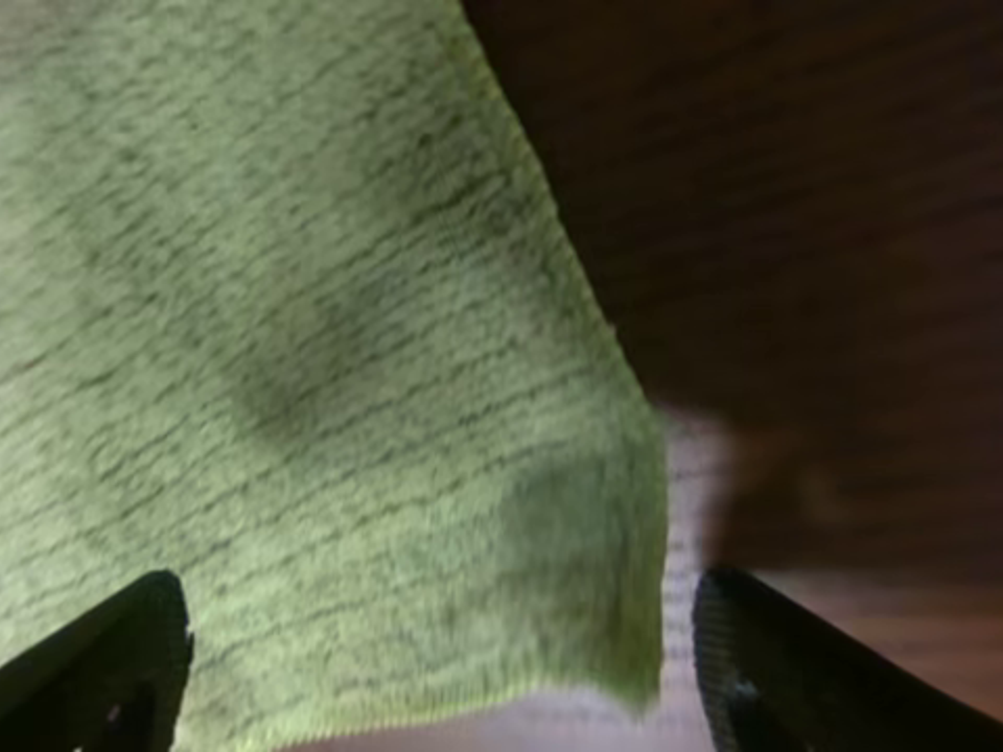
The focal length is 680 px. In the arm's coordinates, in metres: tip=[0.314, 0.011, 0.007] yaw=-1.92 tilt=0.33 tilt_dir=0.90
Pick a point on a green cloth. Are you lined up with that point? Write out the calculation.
Green cloth: pixel (191, 335)
Going straight down, the gripper lands at: (461, 554)
Offset right in the picture ≈ -0.047 m
Offset up in the picture ≈ 0.033 m
Picture right, in the arm's axes = (cos(yaw), sin(yaw)) = (cos(-1.92), sin(-1.92)) = (-0.342, -0.940)
Picture up, in the arm's axes = (-sin(yaw), cos(yaw)) = (0.940, -0.342)
Move = offset right × picture right + offset up × picture up = -0.047 × (-0.342, -0.940) + 0.033 × (0.940, -0.342) = (0.047, 0.033) m
Goal = tip + move = (0.314, 0.011) + (0.047, 0.033) = (0.361, 0.044) m
Length of the move = √(0.047² + 0.033²) = 0.057 m
Lined up (within 0.02 m)? 0.057 ≥ 0.02, so no
